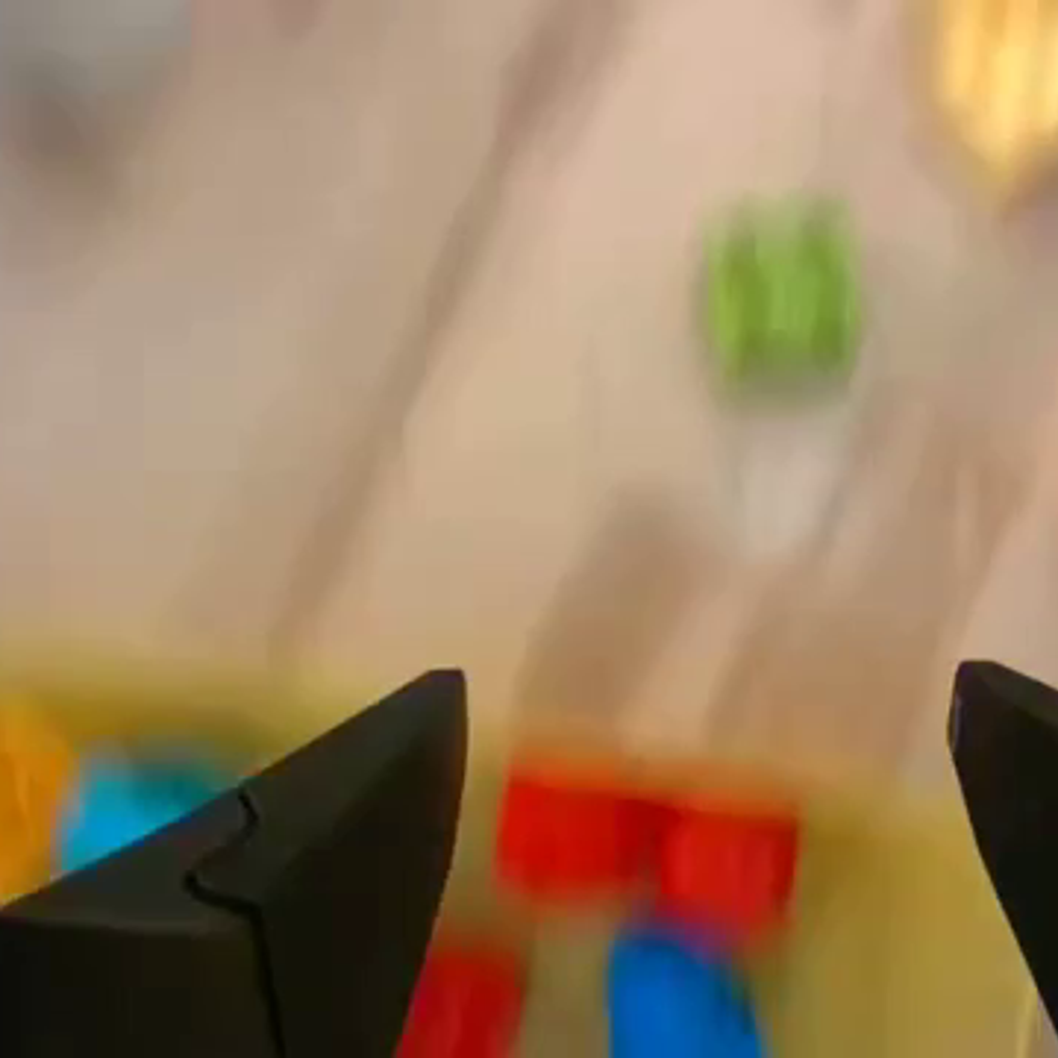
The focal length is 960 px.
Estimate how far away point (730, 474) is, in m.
0.221
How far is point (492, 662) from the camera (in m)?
0.223
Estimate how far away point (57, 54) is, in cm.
21.8
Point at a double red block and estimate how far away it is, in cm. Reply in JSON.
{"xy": [598, 839], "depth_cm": 18.3}
